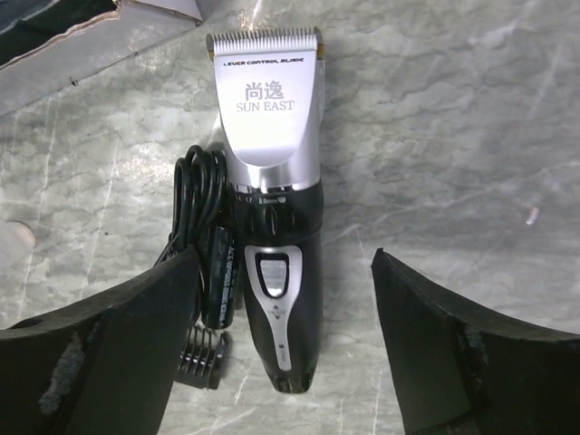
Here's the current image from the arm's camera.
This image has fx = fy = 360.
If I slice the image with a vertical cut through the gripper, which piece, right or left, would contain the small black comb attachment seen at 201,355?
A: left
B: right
A

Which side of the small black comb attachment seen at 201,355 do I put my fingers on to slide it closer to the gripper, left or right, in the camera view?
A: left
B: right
A

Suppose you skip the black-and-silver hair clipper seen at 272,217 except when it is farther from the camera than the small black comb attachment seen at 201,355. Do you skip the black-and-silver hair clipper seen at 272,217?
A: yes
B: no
A

